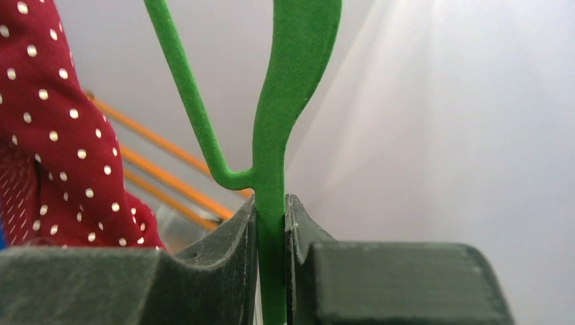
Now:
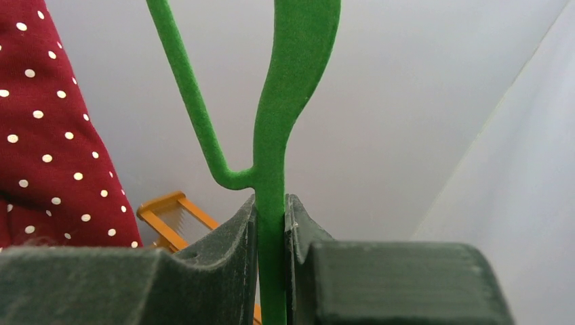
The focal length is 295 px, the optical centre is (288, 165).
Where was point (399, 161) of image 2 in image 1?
hidden
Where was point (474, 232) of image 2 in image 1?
[349, 115]
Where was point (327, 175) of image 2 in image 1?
[237, 76]
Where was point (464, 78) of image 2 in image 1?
out of view
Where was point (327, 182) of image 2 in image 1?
[238, 83]
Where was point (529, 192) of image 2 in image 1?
[382, 75]
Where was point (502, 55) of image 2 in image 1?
out of view
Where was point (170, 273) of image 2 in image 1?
on the gripper
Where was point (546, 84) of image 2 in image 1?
out of view
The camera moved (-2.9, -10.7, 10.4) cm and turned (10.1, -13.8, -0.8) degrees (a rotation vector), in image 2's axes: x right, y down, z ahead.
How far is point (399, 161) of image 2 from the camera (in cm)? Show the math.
In image 1: hidden, so can't triangulate
Depth ≈ 60.5 cm
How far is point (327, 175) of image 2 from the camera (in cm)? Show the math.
In image 1: (237, 76)
Lens distortion: small
With the camera's turn undone = (237, 76) rotated by (-10.1, 13.8, 0.8) degrees = (310, 131)
Shift in y = 131 - 175 = -44 px
Pixels from centre = 131 - 165 = -34 px
Depth = (focal length × move down - pixels from centre × move ahead) / shift = (295 × (-10.7) - (-34) × 10.4) / (-44) = (-3156.5 - (-353.6)) / (-44) = -2802.9 / (-44) = 63.7 cm
